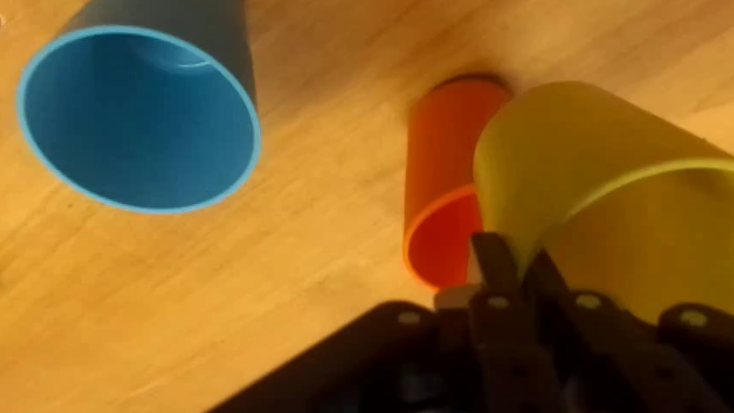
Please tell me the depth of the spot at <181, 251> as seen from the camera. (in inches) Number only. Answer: 15.0
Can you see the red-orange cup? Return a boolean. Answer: true
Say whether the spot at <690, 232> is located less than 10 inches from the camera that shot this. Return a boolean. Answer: true
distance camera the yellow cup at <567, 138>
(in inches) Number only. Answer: 6.6
